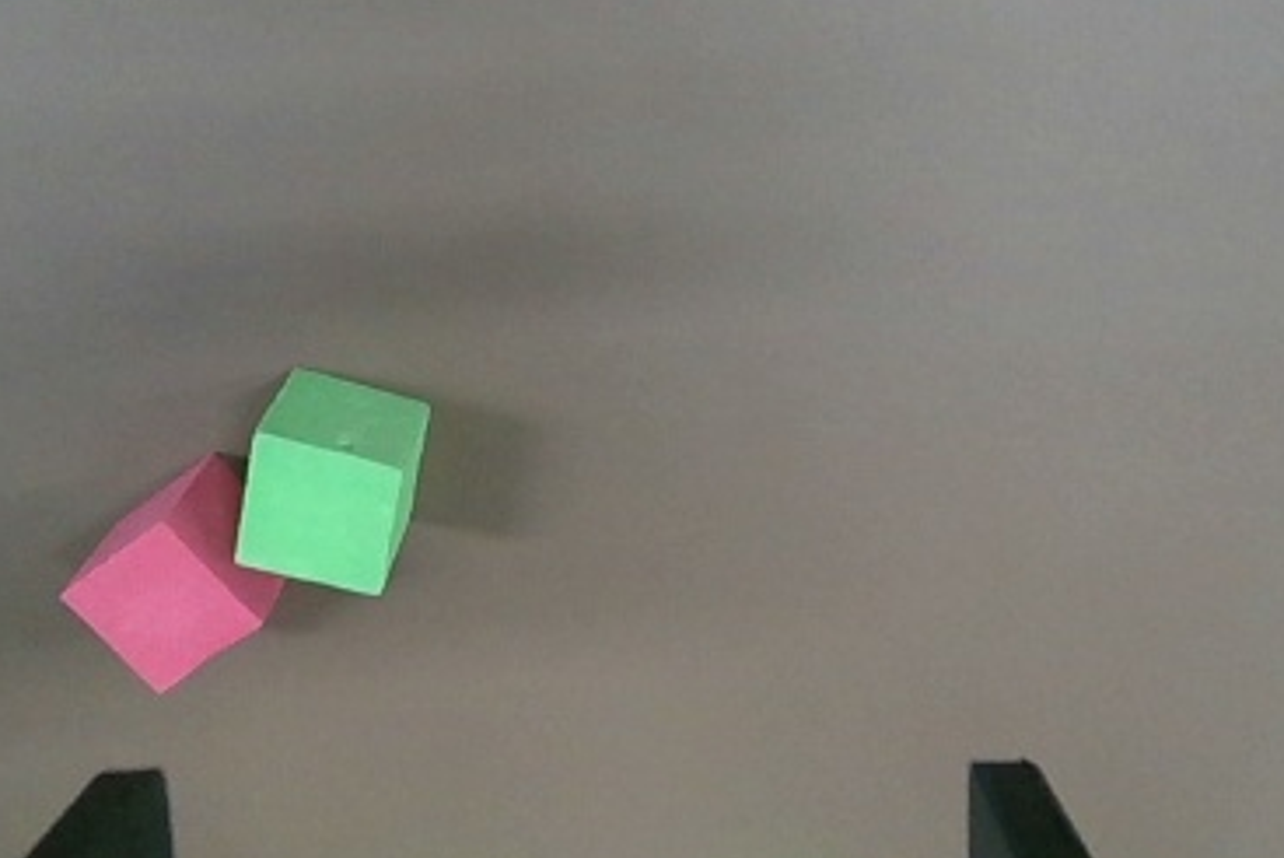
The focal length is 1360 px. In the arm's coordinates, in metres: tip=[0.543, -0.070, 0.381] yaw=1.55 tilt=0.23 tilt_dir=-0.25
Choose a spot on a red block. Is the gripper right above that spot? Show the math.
Red block: at (173, 576)
Going straight down, the gripper lands at: (675, 110)
Offset right in the picture ≈ -0.199 m
Offset up in the picture ≈ -0.172 m
Picture right, in the arm's axes = (cos(yaw), sin(yaw)) = (cos(1.55), sin(1.55)) = (0.021, 1.000)
Picture up, in the arm's axes = (-sin(yaw), cos(yaw)) = (-1.000, 0.021)
Move = offset right × picture right + offset up × picture up = -0.199 × (0.021, 1.000) + (-0.172) × (-1.000, 0.021) = (0.168, -0.203) m
Target = tip + move = (0.543, -0.070) + (0.168, -0.203) = (0.711, -0.273) m
Distance to move = √(0.168² + (-0.203)²) = 0.264 m
Lined up (within 0.02 m)? 0.264 ≥ 0.02, so no
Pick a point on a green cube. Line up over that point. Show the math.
Green cube: at (341, 481)
Going straight down, the gripper lands at: (675, 110)
Offset right in the picture ≈ -0.128 m
Offset up in the picture ≈ -0.131 m
Picture right, in the arm's axes = (cos(yaw), sin(yaw)) = (cos(1.55), sin(1.55)) = (0.021, 1.000)
Picture up, in the arm's axes = (-sin(yaw), cos(yaw)) = (-1.000, 0.021)
Move = offset right × picture right + offset up × picture up = -0.128 × (0.021, 1.000) + (-0.131) × (-1.000, 0.021) = (0.128, -0.131) m
Target = tip + move = (0.543, -0.070) + (0.128, -0.131) = (0.671, -0.201) m
Distance to move = √(0.128² + (-0.131)²) = 0.183 m
Already lined up (within 0.02 m)? 0.183 ≥ 0.02, so no
